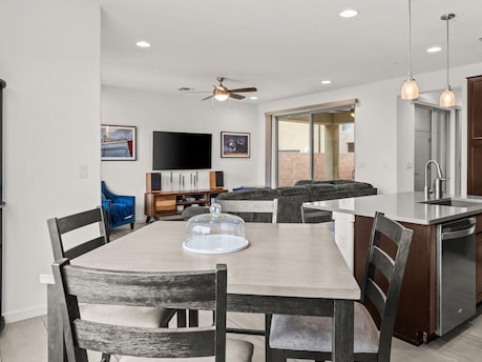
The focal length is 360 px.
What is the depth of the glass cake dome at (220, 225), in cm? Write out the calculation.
Edge pixels: (182, 243), (249, 243)
Actual size ≈ 28.6 cm
Size in pixels = 249 − 182 = 67 px
Distance = focal length × actual size ÷ size in pixels = 360 × 28.6 ÷ 67 = 153.7 cm
